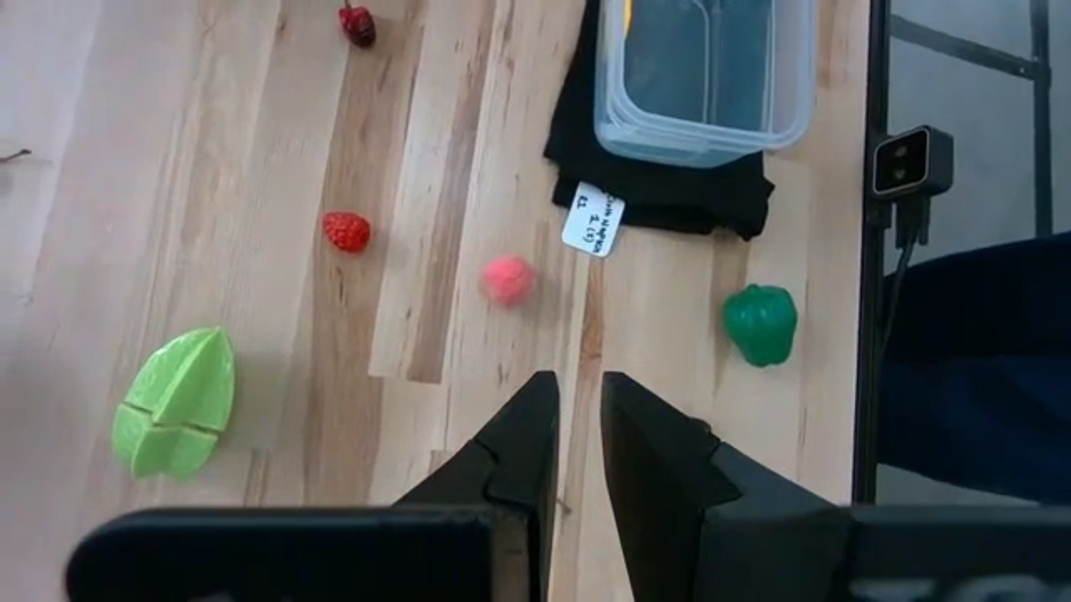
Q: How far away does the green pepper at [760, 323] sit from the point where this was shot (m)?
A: Approximately 0.357 metres
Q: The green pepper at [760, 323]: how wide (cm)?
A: Approximately 4.6 centimetres
